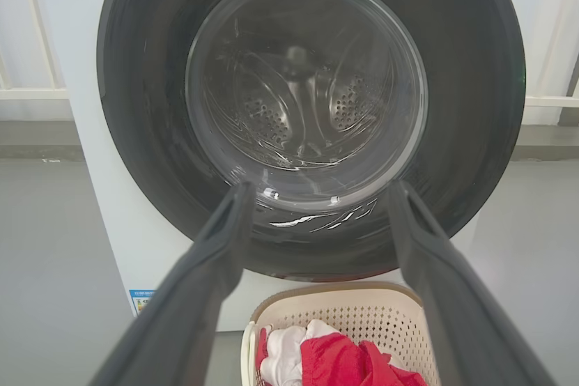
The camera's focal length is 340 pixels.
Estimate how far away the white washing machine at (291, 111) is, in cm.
42.1
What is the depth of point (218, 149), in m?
0.485
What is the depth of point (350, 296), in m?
0.593
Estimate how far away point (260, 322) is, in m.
0.533
